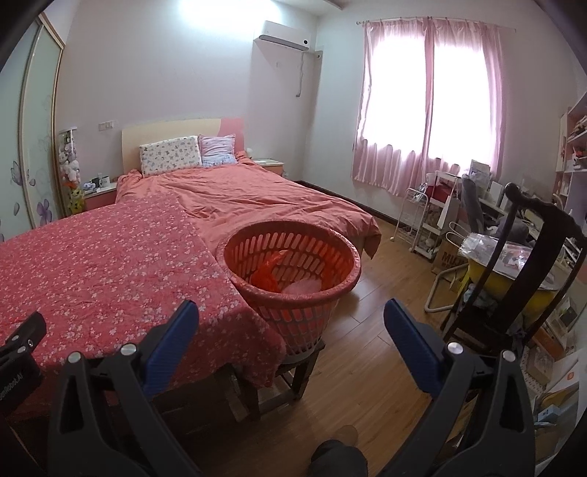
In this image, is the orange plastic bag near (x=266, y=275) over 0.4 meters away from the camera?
yep
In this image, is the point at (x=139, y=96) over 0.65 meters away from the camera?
yep
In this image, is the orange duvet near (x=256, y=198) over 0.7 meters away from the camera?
yep
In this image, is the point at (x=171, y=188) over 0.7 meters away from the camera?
yep
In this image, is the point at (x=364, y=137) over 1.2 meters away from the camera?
yep
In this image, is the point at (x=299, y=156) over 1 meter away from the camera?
yep
